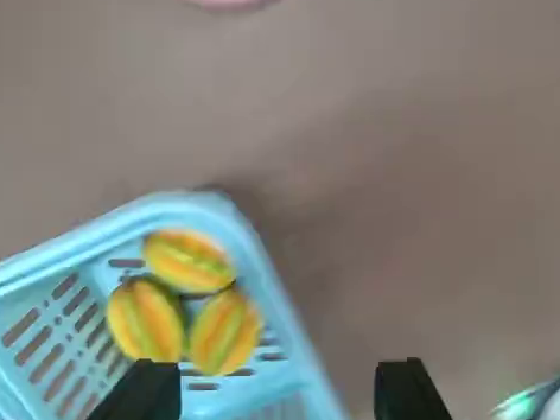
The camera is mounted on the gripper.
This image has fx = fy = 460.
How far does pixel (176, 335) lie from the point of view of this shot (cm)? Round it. It's about 46 cm away.
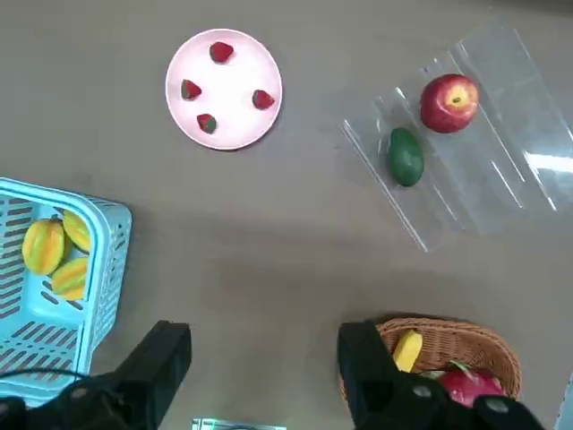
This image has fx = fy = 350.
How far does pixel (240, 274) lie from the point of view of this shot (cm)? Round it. It's about 67 cm away.
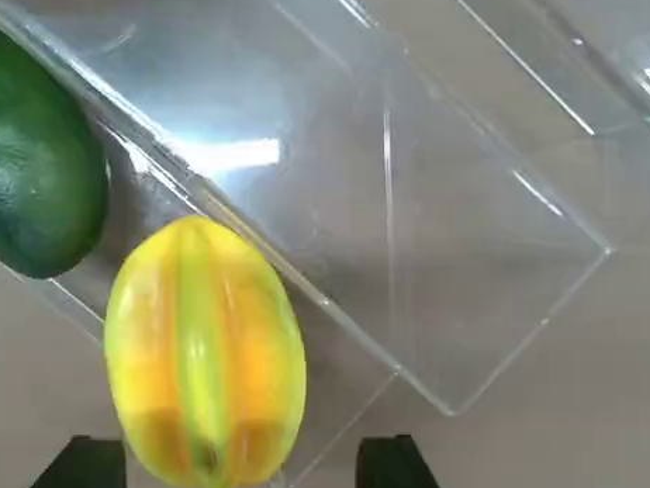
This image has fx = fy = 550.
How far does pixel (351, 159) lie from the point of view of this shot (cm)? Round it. It's about 27 cm away.
